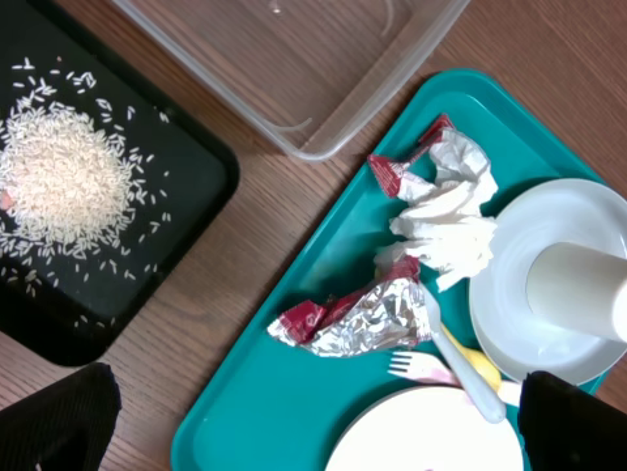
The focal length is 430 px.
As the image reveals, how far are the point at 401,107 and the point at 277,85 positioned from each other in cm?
10.2

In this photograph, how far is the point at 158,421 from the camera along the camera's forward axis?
338mm

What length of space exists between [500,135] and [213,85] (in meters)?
0.241

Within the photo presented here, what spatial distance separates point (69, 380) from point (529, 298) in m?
0.380

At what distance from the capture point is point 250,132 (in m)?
0.330

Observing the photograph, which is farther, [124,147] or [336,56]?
[336,56]

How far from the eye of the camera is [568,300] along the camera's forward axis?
33.3cm

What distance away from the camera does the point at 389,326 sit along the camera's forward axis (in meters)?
0.308

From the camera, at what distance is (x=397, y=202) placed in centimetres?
35.1

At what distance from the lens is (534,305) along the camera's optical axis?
370 mm

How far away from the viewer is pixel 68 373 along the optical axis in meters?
0.323

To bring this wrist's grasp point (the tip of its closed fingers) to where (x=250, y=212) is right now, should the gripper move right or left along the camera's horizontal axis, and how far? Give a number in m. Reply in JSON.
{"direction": "left", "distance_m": 0.050}

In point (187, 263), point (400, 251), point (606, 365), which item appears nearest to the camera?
point (400, 251)

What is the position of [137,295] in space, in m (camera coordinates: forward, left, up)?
(0.325, 0.134, -0.045)

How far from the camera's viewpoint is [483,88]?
0.344m

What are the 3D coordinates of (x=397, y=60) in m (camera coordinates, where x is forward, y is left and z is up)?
(0.342, -0.068, 0.141)

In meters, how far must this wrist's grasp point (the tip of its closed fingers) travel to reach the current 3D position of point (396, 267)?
0.206

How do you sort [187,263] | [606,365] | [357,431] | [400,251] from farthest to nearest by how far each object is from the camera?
1. [606,365]
2. [357,431]
3. [187,263]
4. [400,251]

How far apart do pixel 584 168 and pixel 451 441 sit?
269mm

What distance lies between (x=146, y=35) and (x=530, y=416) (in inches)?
13.13

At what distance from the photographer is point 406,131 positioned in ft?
1.126

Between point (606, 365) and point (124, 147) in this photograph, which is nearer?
point (124, 147)

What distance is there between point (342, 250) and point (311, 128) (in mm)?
101

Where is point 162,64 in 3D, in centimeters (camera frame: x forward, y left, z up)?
(31.4, 11.1, 12.6)

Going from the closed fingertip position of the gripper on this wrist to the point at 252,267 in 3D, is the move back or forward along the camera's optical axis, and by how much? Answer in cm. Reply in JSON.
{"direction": "forward", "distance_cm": 24.5}

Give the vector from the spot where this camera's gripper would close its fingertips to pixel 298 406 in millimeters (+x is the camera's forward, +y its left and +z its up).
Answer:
(258, 13, -108)
